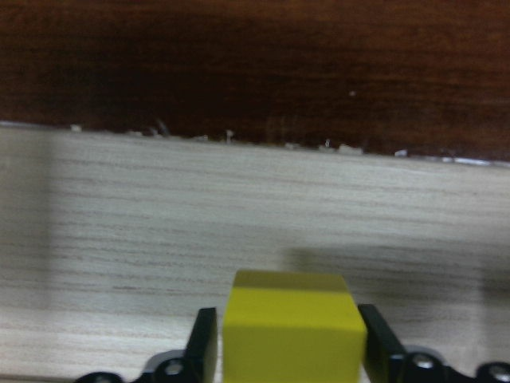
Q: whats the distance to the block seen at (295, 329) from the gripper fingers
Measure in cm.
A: 4.3 cm.
